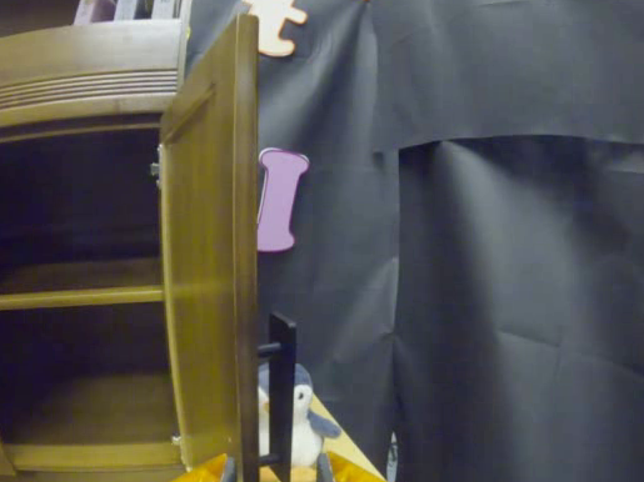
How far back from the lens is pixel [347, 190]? Estimated at 46.6 inches.
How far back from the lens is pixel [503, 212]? Estimated at 28.1 inches.
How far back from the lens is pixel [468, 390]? Estimated at 29.8 inches.
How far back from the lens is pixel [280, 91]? Estimated at 43.7 inches.
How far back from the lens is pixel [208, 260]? Estimated at 7.7 inches.
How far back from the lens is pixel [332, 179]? Estimated at 46.1 inches.
